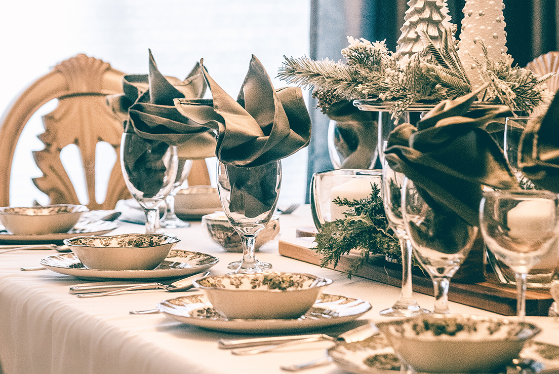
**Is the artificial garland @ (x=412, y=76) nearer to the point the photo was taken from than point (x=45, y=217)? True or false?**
true

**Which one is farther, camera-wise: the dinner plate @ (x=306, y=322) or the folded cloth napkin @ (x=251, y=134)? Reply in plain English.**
The folded cloth napkin sits farther back.

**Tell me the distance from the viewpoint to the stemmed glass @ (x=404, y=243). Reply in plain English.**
Approximately 1.25m.

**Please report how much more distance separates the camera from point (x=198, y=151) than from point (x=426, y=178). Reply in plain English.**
By about 0.76m.

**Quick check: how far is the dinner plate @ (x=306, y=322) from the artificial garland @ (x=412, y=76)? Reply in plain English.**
About 0.41m.

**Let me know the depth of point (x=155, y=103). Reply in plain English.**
1.77m from the camera.

